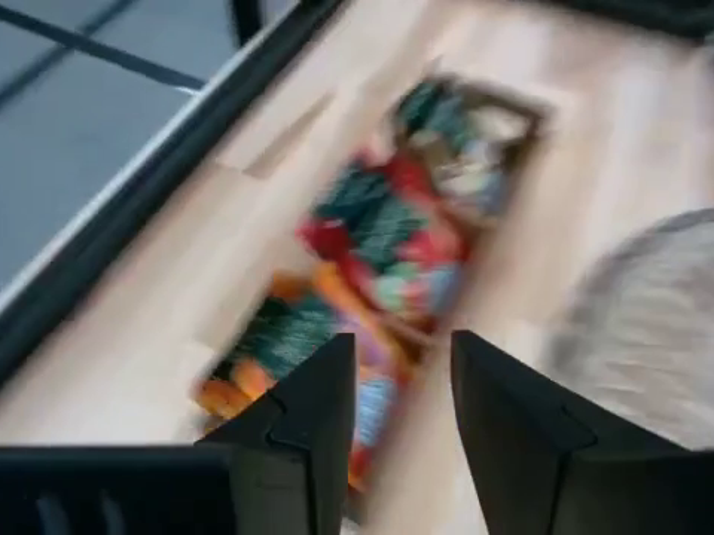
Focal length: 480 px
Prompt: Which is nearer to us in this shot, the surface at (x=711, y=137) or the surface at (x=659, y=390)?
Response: surface at (x=659, y=390)

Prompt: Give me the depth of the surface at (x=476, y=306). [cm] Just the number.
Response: 27.7

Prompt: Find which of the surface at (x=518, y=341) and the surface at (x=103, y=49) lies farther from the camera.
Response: surface at (x=103, y=49)

